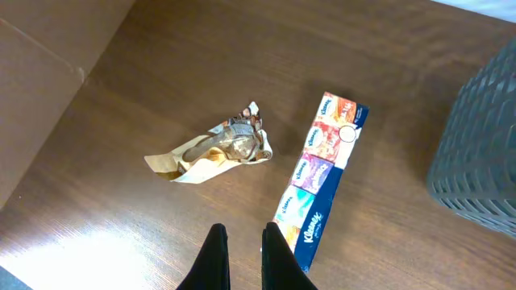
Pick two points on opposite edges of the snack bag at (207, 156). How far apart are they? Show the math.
Actual size: about 17.9 cm
Edge pixels: (165, 178), (262, 129)
Apparent size = sqrt((262 - 165)^2 + (178 - 129)^2) = 109 px
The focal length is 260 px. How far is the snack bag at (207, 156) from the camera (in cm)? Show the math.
Distance = focal length * actual size / apparent size = 260 * 17.9 / 109 = 42.7 cm
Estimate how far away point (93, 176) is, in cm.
50.2
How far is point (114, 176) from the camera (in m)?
0.50
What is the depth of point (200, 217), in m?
0.46
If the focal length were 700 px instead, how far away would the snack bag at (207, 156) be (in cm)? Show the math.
Distance = focal length * actual size / apparent size = 700 * 17.9 / 109 = 115.0 cm
